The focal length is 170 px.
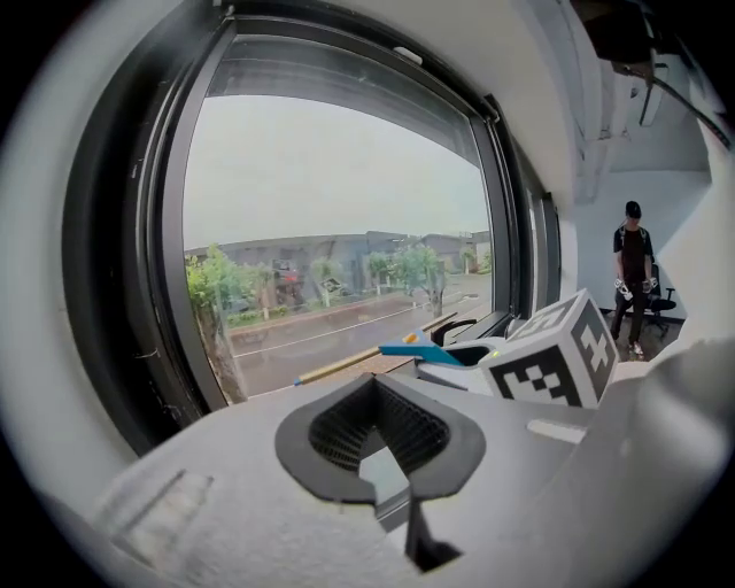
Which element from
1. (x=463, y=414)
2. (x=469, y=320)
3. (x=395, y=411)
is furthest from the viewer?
(x=469, y=320)

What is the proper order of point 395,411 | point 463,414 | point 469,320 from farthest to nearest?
1. point 469,320
2. point 395,411
3. point 463,414

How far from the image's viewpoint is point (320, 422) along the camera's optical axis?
0.061 m

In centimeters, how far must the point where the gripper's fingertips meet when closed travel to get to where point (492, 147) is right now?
74.6

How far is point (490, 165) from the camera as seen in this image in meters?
0.444

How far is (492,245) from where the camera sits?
1.688 feet

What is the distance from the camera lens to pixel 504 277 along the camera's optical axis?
19.68 inches

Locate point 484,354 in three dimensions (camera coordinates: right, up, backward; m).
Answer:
(0.141, -0.080, -0.187)

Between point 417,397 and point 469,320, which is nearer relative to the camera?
point 417,397

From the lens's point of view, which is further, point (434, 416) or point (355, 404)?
point (355, 404)

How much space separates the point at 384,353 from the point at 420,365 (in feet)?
0.194

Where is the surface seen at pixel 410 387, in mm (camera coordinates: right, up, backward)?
(21, -52, -85)

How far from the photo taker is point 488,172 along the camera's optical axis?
0.459 metres

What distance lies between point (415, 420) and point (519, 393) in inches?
2.99

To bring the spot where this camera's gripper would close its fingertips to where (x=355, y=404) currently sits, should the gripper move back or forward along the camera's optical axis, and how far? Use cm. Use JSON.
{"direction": "back", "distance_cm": 2.7}

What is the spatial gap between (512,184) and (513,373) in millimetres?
654

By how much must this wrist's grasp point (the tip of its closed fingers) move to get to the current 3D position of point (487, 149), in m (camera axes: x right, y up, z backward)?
(0.394, 0.541, -0.323)

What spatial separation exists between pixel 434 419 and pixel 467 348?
0.177 m

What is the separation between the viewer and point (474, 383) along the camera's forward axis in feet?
0.425

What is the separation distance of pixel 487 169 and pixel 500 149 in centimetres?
8.6

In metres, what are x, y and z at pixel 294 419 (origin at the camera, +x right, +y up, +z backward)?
(-0.031, -0.052, -0.057)

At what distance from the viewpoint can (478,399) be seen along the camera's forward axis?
67 mm

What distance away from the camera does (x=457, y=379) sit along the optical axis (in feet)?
0.483

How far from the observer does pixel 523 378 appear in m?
0.080

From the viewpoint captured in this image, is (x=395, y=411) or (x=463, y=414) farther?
(x=395, y=411)

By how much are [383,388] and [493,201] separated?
663mm
